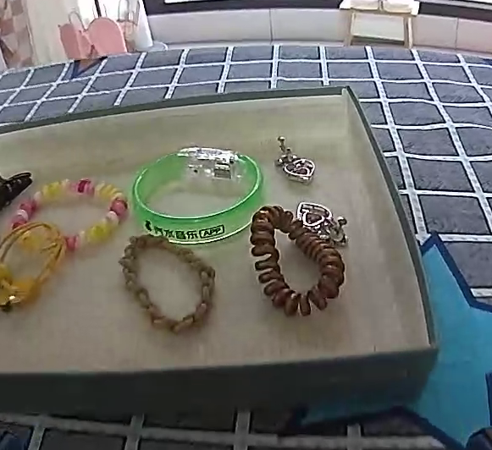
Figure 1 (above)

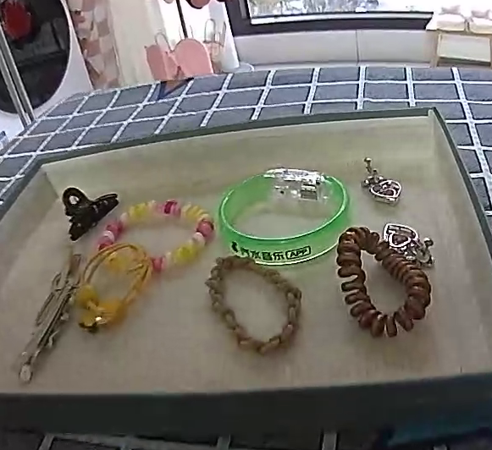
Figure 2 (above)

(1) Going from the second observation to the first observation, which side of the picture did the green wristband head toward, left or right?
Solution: left
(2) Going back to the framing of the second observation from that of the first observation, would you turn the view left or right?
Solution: left
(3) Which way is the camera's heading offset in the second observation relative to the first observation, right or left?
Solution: left
